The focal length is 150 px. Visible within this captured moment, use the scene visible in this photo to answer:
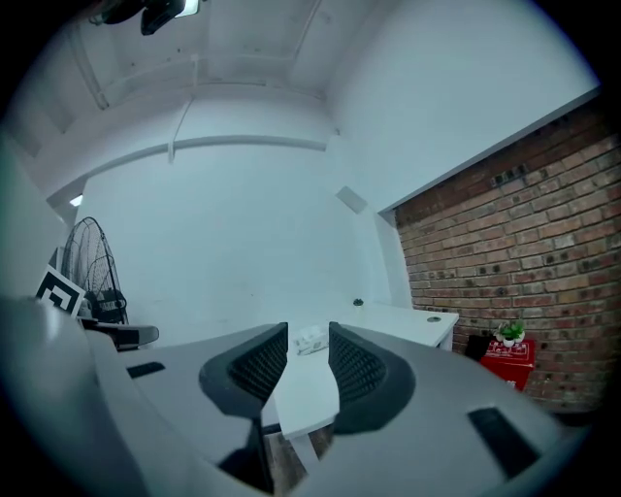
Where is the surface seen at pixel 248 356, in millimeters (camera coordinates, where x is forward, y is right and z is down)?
(63, -32, 55)

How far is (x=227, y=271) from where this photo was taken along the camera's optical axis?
2.373 feet

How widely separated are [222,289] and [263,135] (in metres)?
1.080

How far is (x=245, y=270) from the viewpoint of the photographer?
0.759m

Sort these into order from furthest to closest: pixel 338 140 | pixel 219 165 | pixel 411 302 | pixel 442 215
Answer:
pixel 338 140
pixel 411 302
pixel 219 165
pixel 442 215

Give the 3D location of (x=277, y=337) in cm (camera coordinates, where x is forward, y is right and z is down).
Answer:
(9.3, -2.3, 6.0)

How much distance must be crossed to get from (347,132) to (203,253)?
55.94 inches

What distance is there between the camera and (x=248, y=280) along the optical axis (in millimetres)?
755

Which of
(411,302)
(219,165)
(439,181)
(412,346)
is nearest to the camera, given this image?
(412,346)

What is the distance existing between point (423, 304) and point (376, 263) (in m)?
0.432

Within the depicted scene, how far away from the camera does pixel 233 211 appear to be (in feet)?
2.599

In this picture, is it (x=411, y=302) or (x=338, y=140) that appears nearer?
(x=411, y=302)

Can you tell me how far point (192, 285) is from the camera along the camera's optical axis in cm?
64.1

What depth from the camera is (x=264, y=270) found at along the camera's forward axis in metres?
0.794

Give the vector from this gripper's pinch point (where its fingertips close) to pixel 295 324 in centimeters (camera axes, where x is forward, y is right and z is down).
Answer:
(68.0, -8.4, 36.8)

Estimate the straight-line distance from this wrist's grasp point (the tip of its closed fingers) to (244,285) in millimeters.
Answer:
738

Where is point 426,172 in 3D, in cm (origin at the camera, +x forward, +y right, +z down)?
(59.0, 59.6, -41.0)

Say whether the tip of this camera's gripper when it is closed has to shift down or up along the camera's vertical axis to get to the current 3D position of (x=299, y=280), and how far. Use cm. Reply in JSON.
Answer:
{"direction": "down", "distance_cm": 11.6}

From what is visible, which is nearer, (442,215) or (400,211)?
(442,215)

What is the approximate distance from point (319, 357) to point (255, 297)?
45.5 cm

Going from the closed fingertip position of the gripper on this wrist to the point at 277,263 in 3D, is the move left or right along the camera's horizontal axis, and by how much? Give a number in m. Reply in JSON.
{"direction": "left", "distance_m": 0.190}

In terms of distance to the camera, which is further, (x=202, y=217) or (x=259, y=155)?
(x=259, y=155)

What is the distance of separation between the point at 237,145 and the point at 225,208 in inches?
21.10

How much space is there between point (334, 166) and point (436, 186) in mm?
732

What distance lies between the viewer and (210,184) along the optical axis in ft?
2.507

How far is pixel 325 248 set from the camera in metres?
0.950

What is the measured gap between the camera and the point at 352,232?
1049mm
